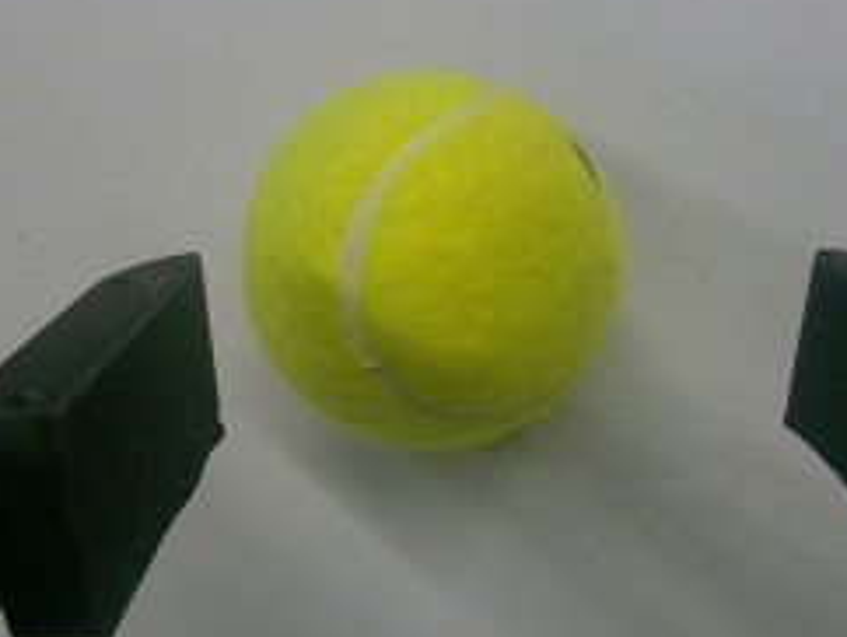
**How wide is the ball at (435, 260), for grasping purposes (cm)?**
6

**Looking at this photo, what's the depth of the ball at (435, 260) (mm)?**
105

